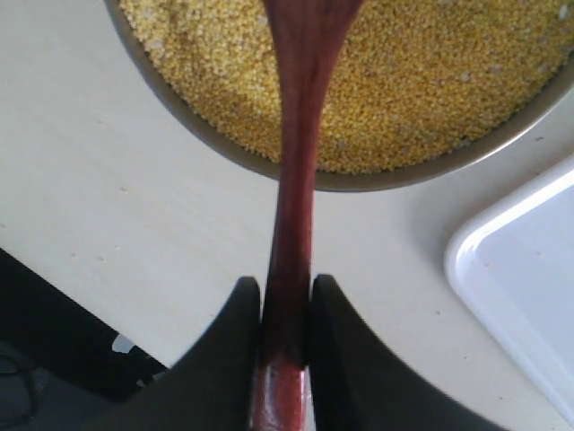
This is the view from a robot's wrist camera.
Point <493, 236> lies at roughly 234 millimetres from the camera.
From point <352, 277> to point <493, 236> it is 78 millimetres.
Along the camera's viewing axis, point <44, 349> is 390 millimetres out.
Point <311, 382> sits 103 millimetres from the camera.
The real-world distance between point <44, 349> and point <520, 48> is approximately 420 millimetres.
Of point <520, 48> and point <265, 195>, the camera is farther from point <265, 195>.
